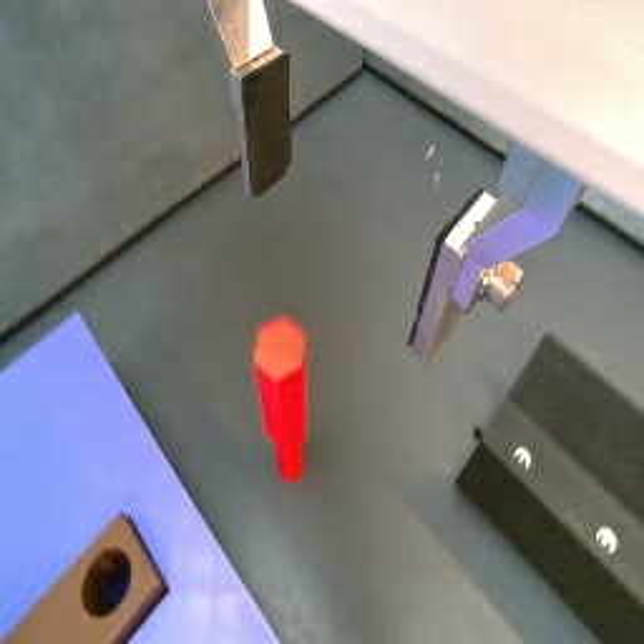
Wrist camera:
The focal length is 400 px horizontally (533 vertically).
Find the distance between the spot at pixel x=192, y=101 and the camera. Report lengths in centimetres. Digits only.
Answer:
33.9
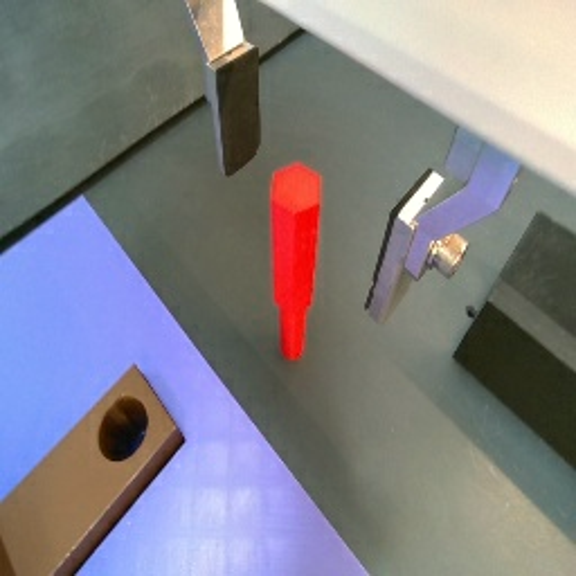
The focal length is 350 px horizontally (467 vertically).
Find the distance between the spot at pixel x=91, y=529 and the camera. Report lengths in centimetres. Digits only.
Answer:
12.2
